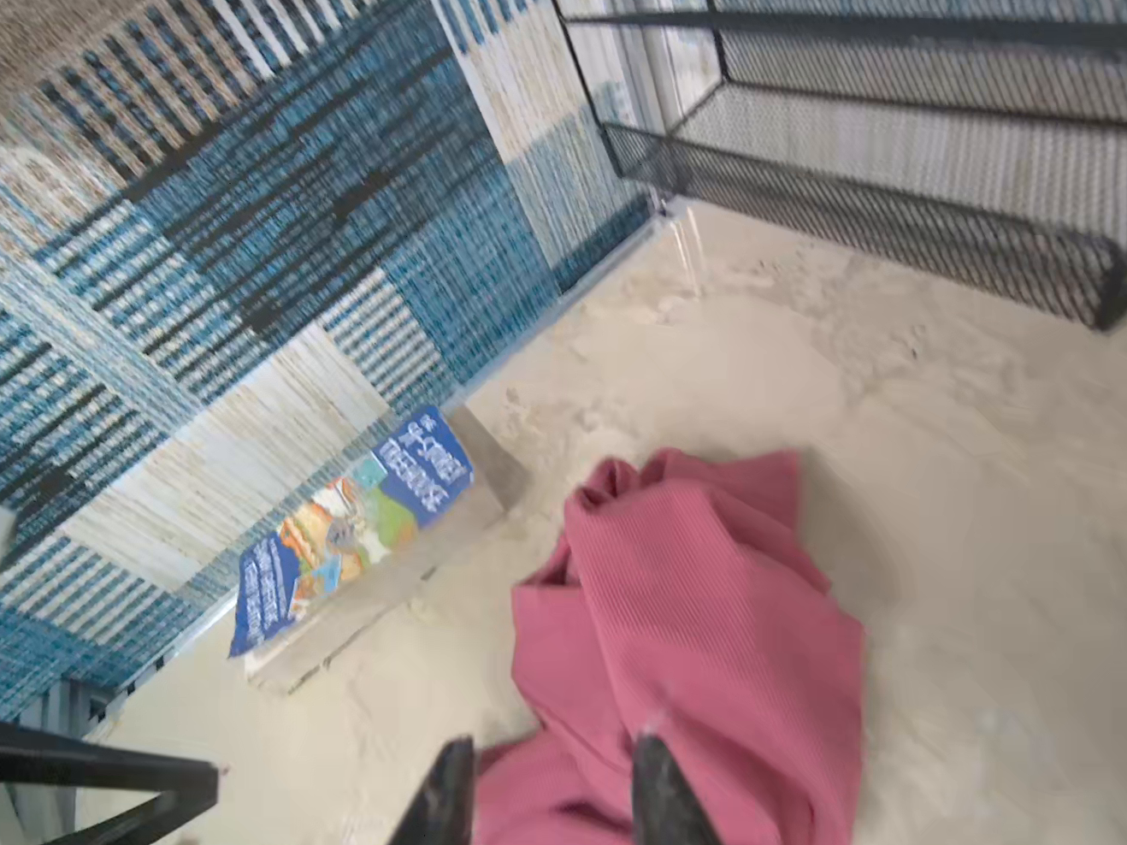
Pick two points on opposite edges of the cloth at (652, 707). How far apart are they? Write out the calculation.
True size ~ 14.1 cm
Opposite edges: (529, 705), (862, 712)
Size in pixels = sqrt((862 - 529)**2 + (712 - 705)**2) = 333 px
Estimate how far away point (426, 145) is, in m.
0.474
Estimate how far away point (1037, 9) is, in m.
0.295
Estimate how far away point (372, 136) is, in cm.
44.8
